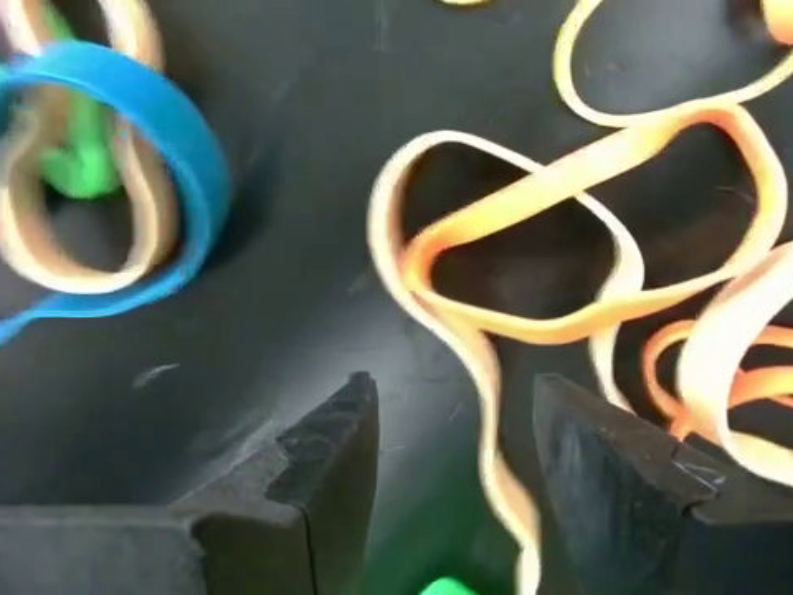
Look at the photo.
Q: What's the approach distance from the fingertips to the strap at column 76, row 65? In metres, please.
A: 0.009 metres more.
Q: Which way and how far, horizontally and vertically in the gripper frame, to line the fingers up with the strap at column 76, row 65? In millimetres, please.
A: Move the gripper 71 millimetres left and 63 millimetres up.
